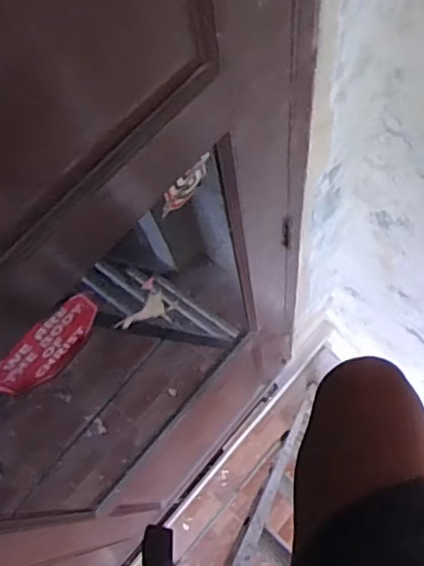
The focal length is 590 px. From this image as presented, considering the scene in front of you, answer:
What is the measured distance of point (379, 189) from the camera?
3.840 ft

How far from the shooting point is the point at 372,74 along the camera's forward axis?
86.5 cm

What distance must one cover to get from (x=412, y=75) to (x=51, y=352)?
0.628 m

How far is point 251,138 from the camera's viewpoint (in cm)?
67.0

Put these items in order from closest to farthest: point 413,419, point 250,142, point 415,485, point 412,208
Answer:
1. point 415,485
2. point 413,419
3. point 250,142
4. point 412,208

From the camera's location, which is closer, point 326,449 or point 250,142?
point 326,449

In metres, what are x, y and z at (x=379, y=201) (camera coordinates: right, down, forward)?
(0.351, -0.172, 1.203)

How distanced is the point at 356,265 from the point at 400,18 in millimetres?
893

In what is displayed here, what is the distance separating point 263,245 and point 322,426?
43.7 cm

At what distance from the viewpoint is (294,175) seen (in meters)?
0.863

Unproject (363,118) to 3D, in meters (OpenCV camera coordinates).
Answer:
(0.257, -0.279, 0.972)

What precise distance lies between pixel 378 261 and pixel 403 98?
0.621m

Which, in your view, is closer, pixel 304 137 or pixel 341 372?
pixel 341 372

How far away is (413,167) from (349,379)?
56.7cm

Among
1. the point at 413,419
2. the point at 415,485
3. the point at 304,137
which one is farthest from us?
the point at 304,137

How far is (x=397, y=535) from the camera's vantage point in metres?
0.478

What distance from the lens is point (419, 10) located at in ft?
2.403

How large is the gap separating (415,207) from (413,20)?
442 millimetres

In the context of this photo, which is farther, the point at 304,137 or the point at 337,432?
the point at 304,137

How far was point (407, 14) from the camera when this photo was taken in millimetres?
744

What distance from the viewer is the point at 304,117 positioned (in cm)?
74.2

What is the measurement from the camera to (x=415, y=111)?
2.917ft

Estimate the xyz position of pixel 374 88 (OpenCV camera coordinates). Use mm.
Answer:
(254, -303, 891)
